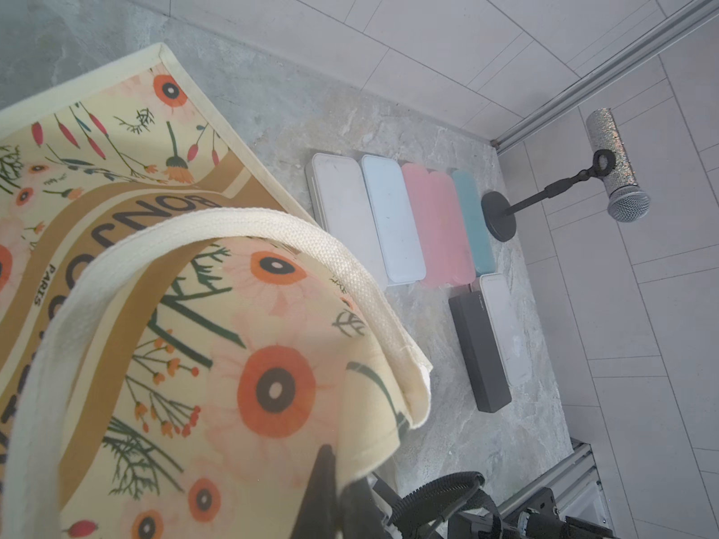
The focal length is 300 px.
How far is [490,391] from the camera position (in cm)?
52.9

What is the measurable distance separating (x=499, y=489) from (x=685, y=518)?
1.373ft

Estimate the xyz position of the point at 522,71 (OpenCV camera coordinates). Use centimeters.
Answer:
(32.5, -37.2, 64.7)

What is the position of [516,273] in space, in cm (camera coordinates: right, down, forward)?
(36.6, 1.1, 73.7)

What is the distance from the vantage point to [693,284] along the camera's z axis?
2.012 feet

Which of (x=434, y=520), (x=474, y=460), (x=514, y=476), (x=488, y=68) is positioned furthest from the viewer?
(x=488, y=68)

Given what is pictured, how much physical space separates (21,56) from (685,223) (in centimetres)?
101.7

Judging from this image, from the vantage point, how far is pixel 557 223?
0.78 metres

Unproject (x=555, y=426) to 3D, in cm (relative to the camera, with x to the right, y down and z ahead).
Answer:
(41.9, 31.7, 66.5)

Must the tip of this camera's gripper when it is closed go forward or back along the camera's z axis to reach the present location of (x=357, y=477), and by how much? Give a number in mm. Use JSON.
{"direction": "back", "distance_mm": 18}

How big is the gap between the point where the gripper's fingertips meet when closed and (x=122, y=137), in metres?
0.33

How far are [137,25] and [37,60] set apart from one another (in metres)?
0.12

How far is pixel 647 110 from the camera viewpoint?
2.172 ft

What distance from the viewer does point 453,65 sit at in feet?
1.95

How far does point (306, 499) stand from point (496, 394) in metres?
0.55

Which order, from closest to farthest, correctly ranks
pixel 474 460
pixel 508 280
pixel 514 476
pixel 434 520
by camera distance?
pixel 434 520 → pixel 474 460 → pixel 514 476 → pixel 508 280

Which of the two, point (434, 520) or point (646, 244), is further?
point (646, 244)

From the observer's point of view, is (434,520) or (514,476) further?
(514,476)

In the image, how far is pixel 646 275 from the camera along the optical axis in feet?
2.17

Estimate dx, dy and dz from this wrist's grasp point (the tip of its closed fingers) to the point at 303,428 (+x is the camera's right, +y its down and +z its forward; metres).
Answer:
(-0.015, 0.002, 0.018)

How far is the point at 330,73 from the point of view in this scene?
0.54 m

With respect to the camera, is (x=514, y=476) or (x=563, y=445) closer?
(x=514, y=476)

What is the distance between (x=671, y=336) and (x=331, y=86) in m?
0.79

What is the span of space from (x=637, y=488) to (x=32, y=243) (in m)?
1.03

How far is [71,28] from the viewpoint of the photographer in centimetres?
31.6

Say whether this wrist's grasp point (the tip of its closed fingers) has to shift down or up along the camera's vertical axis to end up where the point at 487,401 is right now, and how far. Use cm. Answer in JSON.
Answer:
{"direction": "down", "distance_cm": 15.8}

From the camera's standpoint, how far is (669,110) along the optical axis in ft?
2.10
